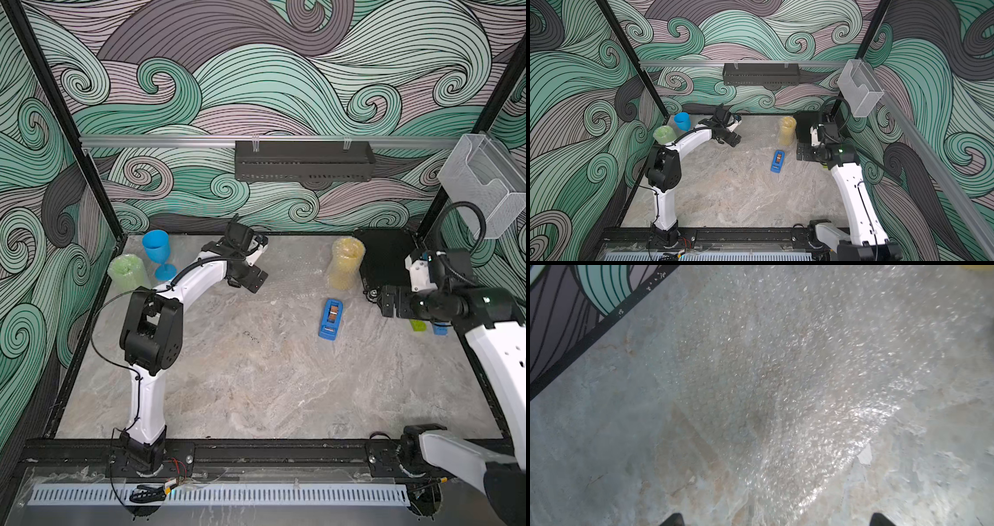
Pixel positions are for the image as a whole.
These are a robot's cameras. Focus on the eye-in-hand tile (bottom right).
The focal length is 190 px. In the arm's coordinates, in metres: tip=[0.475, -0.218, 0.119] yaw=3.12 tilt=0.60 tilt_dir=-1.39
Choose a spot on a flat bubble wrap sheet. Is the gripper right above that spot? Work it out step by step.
Flat bubble wrap sheet: pixel (787, 373)
Spot straight below the gripper: (790, 476)
Error right in the picture ~ -0.001 m
Error up in the picture ~ 0.105 m
Picture right, in the arm's axes = (cos(yaw), sin(yaw)) = (cos(3.12), sin(3.12)) = (-1.000, 0.022)
Picture up, in the arm's axes = (-sin(yaw), cos(yaw)) = (-0.022, -1.000)
Move = error right * picture right + error up * picture up = -0.001 * (-1.000, 0.022) + 0.105 * (-0.022, -1.000) = (-0.001, -0.105) m
Goal = tip + move = (0.475, -0.218) + (-0.001, -0.105) = (0.474, -0.323) m
Length of the move = sqrt((-0.001)**2 + (-0.105)**2) = 0.105 m
Lined up (within 0.02 m)? 0.105 >= 0.02, so no
